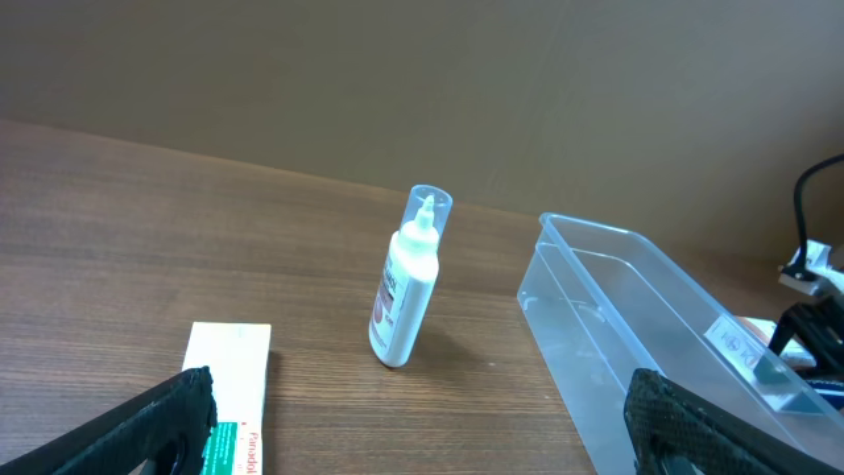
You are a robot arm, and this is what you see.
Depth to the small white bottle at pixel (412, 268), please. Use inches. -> About 11.3 in.
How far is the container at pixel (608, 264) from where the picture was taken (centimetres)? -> About 47.1 cm.
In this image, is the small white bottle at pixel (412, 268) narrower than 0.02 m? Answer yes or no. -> No.
